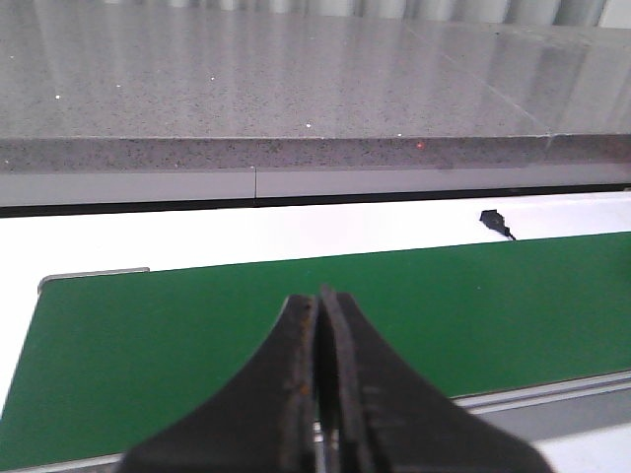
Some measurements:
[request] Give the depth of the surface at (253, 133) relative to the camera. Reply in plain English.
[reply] Seen from the camera, the surface at (253, 133) lies at a depth of 55.3 cm.
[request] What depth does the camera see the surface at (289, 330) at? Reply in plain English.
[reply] The camera is separated from the surface at (289, 330) by 9.8 cm.
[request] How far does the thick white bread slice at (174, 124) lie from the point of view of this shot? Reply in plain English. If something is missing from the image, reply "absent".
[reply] absent
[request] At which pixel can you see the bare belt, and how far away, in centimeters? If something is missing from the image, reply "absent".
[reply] (297, 315), 10.5 cm
